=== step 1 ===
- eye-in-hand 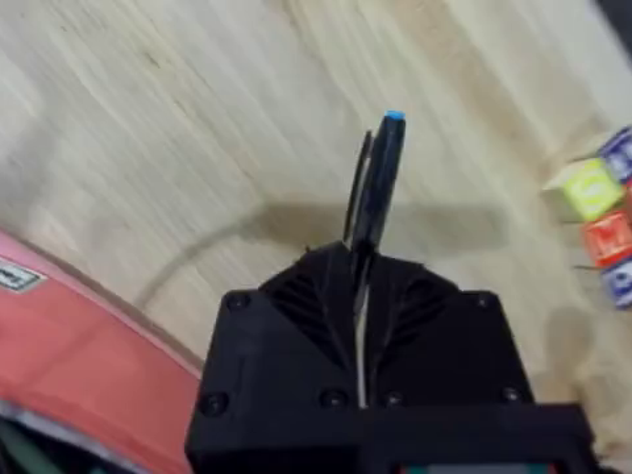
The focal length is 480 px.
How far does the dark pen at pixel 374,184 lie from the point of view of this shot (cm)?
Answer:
18.6 centimeters
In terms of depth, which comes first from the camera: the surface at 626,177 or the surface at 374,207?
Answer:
the surface at 374,207
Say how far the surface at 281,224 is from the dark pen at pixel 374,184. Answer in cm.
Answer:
12.7 centimeters
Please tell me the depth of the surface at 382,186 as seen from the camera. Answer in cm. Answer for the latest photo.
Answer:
18.5 centimeters
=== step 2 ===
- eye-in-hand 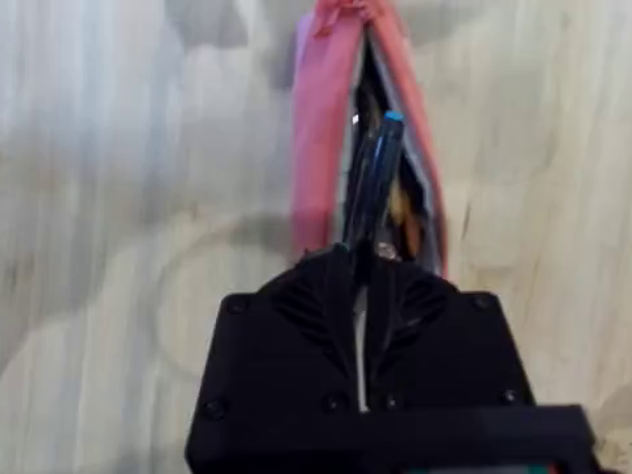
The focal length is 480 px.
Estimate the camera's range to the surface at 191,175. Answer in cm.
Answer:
37.2 centimeters
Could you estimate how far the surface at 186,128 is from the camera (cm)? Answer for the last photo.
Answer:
36.8 centimeters
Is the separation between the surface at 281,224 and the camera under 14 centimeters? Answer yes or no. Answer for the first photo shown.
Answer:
no
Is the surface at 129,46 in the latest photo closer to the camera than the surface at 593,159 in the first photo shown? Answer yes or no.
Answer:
no
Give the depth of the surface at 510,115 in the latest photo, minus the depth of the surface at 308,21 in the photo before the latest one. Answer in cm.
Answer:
6.8 centimeters
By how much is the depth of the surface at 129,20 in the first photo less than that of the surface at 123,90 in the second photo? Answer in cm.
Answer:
7.0 centimeters
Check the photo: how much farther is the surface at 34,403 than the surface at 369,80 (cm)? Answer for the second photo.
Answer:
9.8 centimeters
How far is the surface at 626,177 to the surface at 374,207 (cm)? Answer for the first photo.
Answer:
20.1 centimeters
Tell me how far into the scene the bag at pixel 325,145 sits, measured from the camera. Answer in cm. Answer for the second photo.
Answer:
29.5 centimeters
